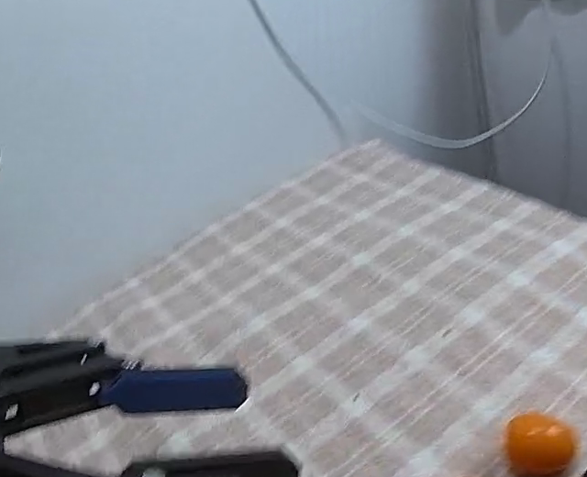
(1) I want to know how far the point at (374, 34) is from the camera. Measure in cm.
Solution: The depth is 52.0 cm.
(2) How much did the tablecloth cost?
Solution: Can't tell from a photo.
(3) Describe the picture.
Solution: A robot gripper reaches over a table with a checked cloth, with a small round orange object near the corner of the view and cables by the pale wall behind.
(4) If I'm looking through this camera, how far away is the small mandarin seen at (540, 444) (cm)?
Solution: Roughly 18.3 cm.
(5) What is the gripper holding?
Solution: The gripper isn't holding anything.
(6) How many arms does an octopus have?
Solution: An octopus has eight arms.
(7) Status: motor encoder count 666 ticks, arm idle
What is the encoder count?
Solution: 666 ticks
